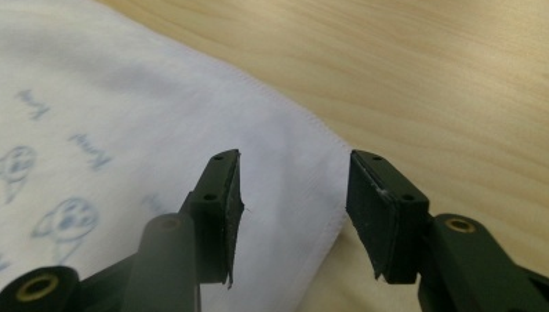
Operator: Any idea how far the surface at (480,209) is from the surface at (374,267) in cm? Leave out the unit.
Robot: 7.8
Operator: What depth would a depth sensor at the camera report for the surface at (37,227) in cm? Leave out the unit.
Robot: 13.3
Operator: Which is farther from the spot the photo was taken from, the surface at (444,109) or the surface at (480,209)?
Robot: surface at (444,109)
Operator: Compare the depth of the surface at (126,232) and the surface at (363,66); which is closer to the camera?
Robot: surface at (126,232)
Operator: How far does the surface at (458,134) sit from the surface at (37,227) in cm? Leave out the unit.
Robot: 20.1
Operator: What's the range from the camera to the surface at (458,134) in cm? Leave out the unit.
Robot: 14.6
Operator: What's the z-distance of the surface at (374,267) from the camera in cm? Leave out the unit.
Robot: 8.2
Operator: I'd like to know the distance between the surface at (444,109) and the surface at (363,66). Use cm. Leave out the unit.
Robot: 4.7
